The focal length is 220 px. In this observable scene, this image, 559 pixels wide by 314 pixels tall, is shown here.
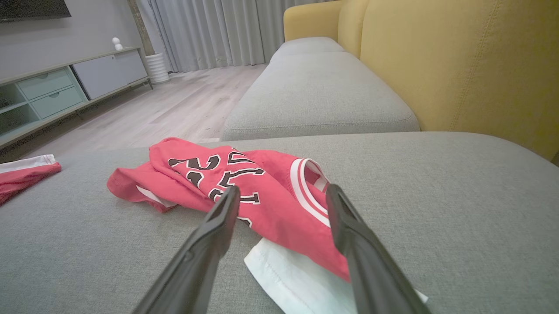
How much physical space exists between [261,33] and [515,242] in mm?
3686

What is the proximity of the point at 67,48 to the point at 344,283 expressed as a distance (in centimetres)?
306.0

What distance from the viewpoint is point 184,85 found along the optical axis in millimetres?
2644

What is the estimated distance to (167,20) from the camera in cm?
313.8

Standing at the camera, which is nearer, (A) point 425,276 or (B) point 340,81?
(A) point 425,276

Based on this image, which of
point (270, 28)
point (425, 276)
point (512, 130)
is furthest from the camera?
point (270, 28)

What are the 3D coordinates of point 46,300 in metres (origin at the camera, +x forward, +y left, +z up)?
(0.196, 0.229, -0.124)

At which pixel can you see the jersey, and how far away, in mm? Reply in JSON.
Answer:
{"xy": [270, 192], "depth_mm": 206}

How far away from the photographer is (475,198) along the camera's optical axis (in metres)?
0.244

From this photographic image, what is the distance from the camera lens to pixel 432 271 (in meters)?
0.183

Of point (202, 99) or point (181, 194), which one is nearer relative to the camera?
point (181, 194)

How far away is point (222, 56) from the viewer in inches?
133.45

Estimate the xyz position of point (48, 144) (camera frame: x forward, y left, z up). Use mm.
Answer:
(1593, 1796, 233)

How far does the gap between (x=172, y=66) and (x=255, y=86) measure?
136.14 inches

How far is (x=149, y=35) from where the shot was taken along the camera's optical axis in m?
2.904

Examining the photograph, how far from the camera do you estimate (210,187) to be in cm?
23.6

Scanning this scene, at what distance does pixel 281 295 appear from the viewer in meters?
0.173

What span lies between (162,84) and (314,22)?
2.097 meters
